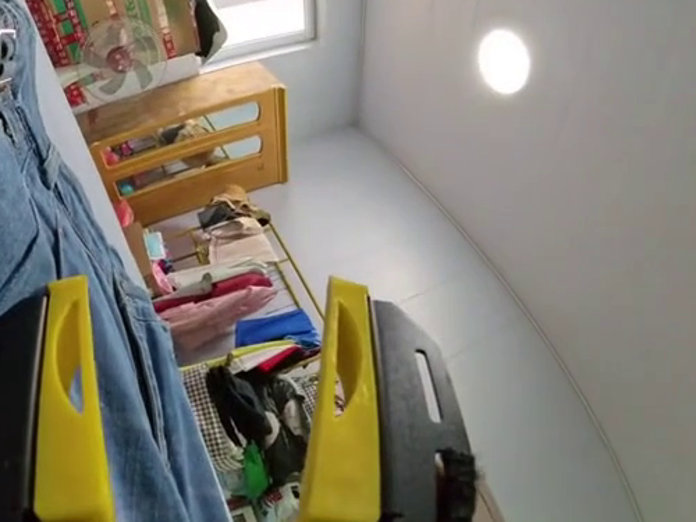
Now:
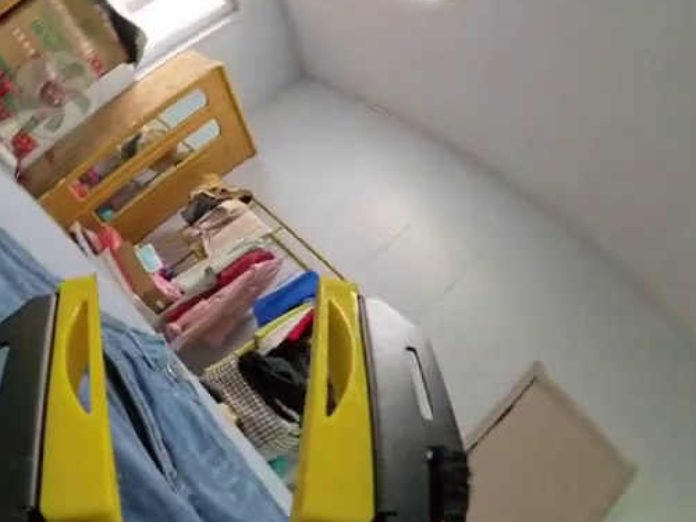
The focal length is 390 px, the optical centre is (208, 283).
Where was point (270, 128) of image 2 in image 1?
[307, 163]
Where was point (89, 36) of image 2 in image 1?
[171, 17]
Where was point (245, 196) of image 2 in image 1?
[263, 219]
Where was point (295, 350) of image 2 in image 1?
[262, 380]
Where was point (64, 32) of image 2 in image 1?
[149, 5]
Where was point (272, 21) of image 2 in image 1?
[343, 62]
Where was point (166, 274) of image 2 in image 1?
[164, 266]
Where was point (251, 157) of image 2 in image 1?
[280, 184]
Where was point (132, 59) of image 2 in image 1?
[204, 52]
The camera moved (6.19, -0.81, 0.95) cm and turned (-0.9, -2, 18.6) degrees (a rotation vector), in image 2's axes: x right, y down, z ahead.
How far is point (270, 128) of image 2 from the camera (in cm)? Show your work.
In image 1: (307, 163)
Lens distortion: too large to triangulate
Depth: about 401.2 cm
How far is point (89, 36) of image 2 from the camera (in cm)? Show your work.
In image 1: (171, 17)
Lens distortion: too large to triangulate
Depth: about 223.3 cm
